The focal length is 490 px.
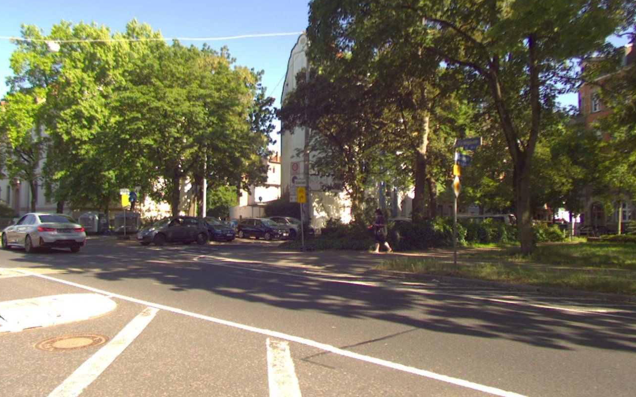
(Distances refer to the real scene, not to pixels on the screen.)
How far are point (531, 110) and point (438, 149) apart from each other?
7.28m

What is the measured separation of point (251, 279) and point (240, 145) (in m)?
15.4

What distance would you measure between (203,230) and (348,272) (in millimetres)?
12697

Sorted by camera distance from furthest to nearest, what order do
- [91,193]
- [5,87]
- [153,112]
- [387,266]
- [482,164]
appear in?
[5,87] > [91,193] > [482,164] > [153,112] > [387,266]

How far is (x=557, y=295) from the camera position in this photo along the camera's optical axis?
35.1 ft

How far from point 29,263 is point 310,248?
10816mm

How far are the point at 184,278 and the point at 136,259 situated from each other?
5.68 m

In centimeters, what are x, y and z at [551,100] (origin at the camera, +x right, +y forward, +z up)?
(708, 1565, 292)

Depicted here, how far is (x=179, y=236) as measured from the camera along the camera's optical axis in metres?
24.2

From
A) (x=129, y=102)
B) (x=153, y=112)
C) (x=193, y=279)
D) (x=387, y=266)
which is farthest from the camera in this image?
(x=153, y=112)

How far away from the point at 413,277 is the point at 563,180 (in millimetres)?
24608

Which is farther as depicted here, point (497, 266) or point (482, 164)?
point (482, 164)

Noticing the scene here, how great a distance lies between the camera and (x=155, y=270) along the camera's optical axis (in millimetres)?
12871

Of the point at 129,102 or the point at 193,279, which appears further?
the point at 129,102

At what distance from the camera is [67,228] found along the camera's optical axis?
52.5 ft

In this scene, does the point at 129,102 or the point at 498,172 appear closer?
the point at 129,102

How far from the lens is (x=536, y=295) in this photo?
10.7 m

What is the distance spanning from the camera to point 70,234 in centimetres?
1618

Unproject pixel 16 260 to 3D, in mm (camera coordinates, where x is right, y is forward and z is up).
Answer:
(-9494, 14782, -1916)

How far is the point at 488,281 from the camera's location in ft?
39.0

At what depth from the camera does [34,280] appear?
10114 mm

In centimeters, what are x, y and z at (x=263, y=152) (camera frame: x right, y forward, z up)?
(-469, 4156, 381)

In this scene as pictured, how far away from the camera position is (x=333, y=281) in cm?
1209
